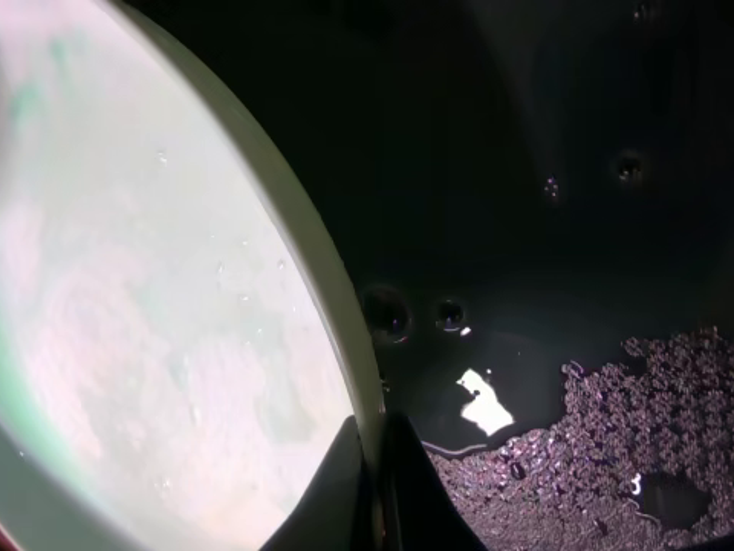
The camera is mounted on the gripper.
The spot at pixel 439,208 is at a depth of 112 mm.
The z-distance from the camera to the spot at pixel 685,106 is 87 mm.
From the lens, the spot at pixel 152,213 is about 127 mm away.
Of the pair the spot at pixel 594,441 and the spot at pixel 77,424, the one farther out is the spot at pixel 77,424.
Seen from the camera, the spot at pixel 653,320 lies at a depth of 102 mm.
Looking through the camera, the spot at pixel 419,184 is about 112 mm away.
